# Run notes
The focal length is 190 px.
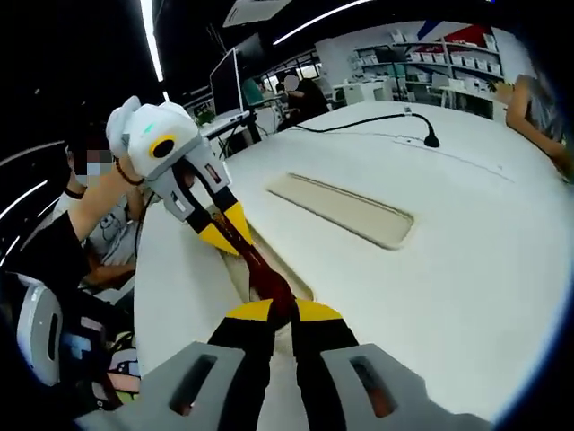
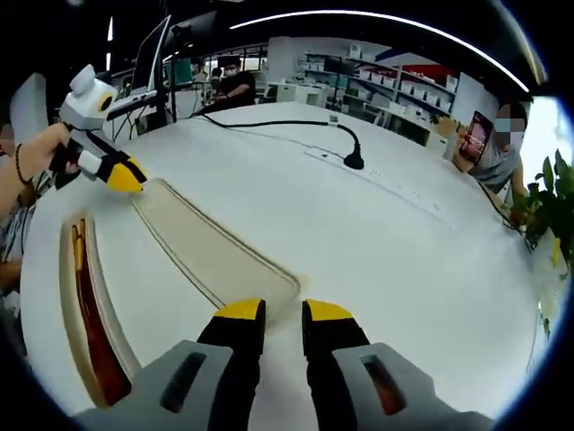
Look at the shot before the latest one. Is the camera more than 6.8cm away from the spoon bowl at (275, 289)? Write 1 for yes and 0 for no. 1
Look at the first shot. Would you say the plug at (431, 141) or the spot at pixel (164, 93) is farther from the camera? Between the plug at (431, 141) and the spot at pixel (164, 93), the one lying at greater depth is the spot at pixel (164, 93).
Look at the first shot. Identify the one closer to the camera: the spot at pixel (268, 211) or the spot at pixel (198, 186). Checking the spot at pixel (268, 211) against the spot at pixel (198, 186), the one with less depth is the spot at pixel (268, 211).
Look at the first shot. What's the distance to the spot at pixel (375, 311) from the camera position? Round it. The picture puts the spot at pixel (375, 311) at a depth of 12cm.
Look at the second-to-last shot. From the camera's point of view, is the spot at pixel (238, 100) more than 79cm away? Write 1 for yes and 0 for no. 0
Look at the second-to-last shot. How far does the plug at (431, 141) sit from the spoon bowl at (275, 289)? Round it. Taking depth into account, the spoon bowl at (275, 289) and the plug at (431, 141) are 39cm apart.
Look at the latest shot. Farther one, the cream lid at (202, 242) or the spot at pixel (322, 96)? Measured from the camera, the farther of the cream lid at (202, 242) and the spot at pixel (322, 96) is the spot at pixel (322, 96).
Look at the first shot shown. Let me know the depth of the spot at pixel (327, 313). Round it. The camera is separated from the spot at pixel (327, 313) by 8cm.
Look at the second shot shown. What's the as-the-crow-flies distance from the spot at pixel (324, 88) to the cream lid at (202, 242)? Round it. The 3D distance between the spot at pixel (324, 88) and the cream lid at (202, 242) comes to 409cm.
